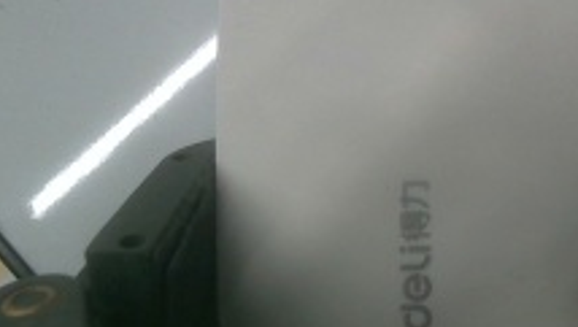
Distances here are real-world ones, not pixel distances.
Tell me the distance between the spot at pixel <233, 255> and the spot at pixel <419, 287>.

1.1 in

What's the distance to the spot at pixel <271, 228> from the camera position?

3.6 in

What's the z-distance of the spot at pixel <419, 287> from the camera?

3.4 in

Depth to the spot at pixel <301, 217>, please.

3.5 in

